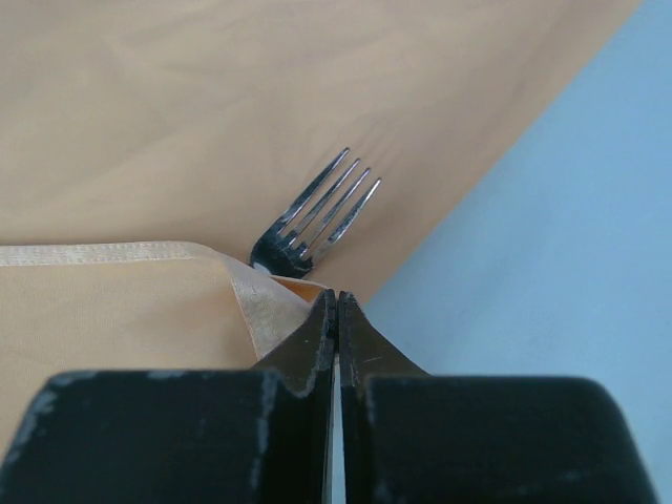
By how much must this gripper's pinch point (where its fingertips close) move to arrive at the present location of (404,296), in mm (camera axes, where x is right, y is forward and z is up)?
(29, 32, -2)

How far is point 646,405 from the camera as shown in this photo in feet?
0.601

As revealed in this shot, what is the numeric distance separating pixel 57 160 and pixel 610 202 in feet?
0.840

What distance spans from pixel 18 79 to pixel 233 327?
5.77 inches

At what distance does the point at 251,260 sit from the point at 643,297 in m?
0.182

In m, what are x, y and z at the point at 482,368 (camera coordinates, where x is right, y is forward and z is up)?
(0.062, 0.179, -0.050)

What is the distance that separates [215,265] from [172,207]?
0.032m

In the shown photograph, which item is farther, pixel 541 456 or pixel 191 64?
pixel 191 64

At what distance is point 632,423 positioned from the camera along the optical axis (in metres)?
0.181

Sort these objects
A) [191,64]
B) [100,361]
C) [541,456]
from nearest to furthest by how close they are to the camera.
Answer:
[541,456] → [100,361] → [191,64]

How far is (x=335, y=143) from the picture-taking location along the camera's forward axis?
0.189 meters

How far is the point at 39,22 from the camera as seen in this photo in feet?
0.610

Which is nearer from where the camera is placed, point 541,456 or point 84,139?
point 541,456

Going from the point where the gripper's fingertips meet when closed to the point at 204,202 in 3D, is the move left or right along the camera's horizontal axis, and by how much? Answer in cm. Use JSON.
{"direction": "left", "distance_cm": 5.8}

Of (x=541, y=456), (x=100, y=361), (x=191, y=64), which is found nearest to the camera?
(x=541, y=456)

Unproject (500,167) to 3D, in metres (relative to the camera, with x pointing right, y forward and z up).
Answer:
(0.076, 0.195, 0.042)

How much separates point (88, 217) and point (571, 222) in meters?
0.219

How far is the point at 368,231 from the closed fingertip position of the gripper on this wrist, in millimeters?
46

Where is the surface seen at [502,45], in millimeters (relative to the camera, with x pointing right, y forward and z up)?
(81, 204, 105)

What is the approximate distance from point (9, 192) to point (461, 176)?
19.9cm

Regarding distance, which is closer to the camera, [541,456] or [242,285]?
[541,456]

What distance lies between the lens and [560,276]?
0.189 metres

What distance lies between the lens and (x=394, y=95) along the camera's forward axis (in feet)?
0.641

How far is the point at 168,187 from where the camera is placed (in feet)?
0.586

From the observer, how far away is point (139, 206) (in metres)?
0.177

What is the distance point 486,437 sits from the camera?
0.102 ft

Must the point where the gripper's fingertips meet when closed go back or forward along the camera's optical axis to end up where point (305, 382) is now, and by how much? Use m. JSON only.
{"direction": "back", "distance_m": 0.077}
